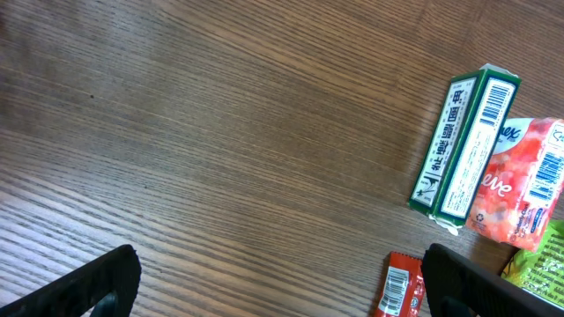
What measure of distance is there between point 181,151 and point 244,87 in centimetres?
5.9

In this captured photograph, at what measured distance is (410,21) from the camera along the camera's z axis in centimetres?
19.2

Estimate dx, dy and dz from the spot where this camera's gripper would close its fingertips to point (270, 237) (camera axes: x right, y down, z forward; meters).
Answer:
(-0.008, 0.020, 0.103)

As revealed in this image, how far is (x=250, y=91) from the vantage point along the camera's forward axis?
0.612 ft

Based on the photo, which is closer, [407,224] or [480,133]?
[480,133]

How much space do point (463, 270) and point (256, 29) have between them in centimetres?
16.9

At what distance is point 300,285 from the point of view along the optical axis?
0.670 ft

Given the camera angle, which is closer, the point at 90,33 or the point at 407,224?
the point at 90,33

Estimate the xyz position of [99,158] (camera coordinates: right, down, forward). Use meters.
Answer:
(-0.118, -0.001, 0.182)

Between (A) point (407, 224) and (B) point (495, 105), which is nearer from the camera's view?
(B) point (495, 105)

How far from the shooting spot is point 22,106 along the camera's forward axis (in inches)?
6.89

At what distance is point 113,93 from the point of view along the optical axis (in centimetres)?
17.9

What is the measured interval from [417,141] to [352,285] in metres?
0.114

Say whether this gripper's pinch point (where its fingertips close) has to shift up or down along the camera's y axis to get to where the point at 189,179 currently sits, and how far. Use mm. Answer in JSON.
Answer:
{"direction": "up", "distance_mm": 21}

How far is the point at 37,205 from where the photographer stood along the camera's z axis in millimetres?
182

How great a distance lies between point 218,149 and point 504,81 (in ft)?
0.582

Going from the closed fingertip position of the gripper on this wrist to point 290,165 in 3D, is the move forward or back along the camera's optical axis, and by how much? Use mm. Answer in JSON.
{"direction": "forward", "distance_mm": 99}

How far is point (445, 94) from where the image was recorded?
199 millimetres

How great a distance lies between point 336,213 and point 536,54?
18.3 cm

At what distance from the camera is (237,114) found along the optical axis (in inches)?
7.38

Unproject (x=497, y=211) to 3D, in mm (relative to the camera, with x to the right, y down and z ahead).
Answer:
(124, 30, 164)

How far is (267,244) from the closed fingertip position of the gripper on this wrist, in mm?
107

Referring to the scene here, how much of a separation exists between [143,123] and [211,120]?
0.141 ft

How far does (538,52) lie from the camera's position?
0.203 meters

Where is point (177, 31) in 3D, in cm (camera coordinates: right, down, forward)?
(-6.6, -8.1, 17.9)
